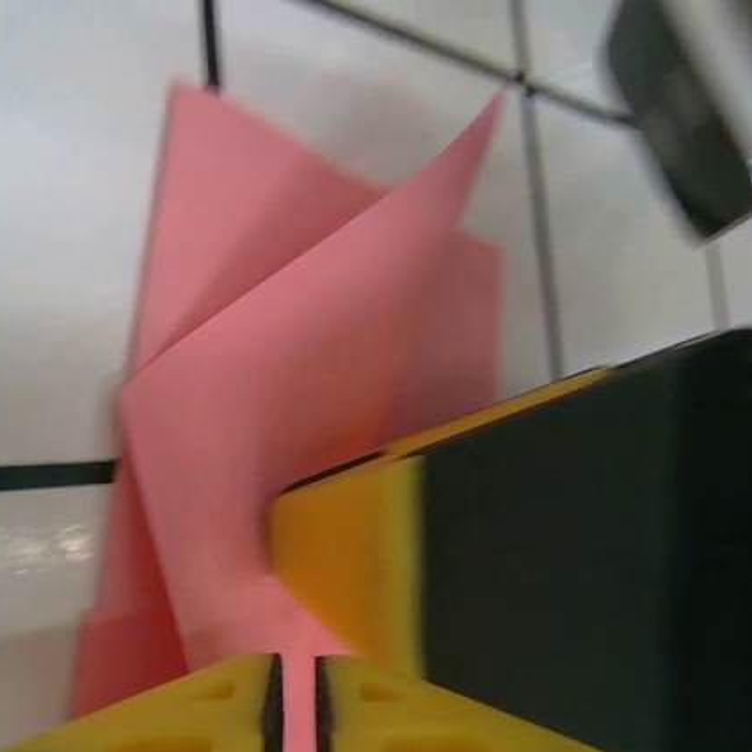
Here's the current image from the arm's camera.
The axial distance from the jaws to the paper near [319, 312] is 6.9 cm.
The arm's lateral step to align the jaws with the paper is 0.4 cm right.
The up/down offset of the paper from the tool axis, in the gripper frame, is 3.1 cm up.
